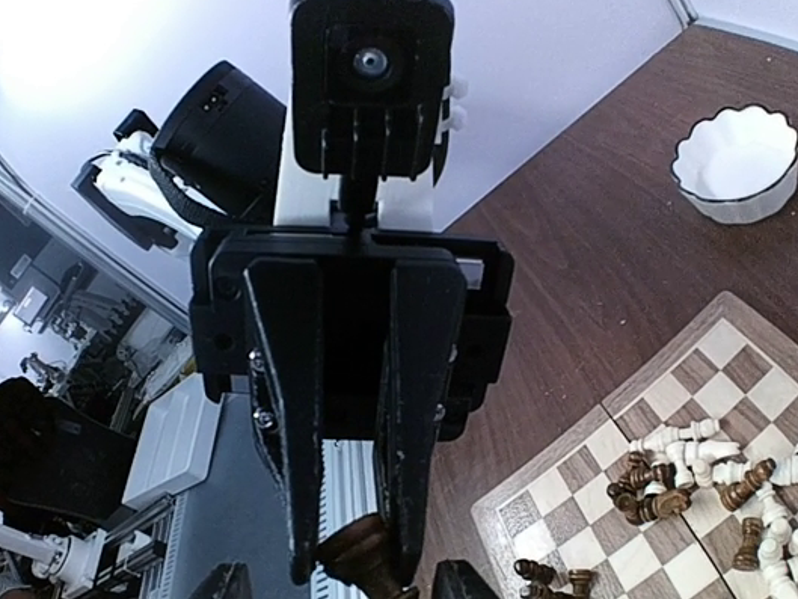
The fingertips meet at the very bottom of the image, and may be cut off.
[request] Do we move right or left to line up with the board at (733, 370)?
[reply] Right
[request] How far should the end effector advance along its axis to be level with the board?
[reply] Roughly 19.0 centimeters
